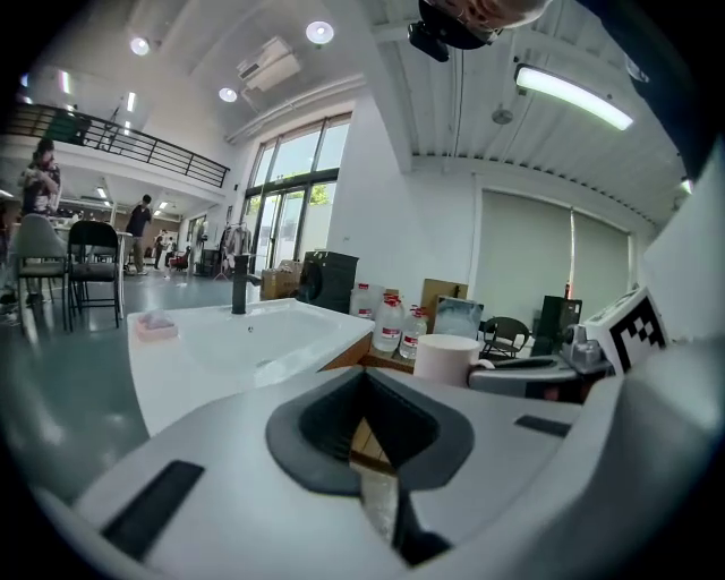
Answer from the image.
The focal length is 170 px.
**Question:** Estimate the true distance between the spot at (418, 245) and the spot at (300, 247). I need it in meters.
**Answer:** 2.44

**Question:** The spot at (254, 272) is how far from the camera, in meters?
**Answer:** 4.02

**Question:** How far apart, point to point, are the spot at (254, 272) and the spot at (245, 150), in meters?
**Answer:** 4.08

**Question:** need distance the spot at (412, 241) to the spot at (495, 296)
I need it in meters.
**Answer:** 1.44

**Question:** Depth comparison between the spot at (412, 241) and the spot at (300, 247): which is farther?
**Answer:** spot at (300, 247)

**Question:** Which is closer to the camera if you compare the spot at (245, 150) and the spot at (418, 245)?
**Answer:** spot at (418, 245)

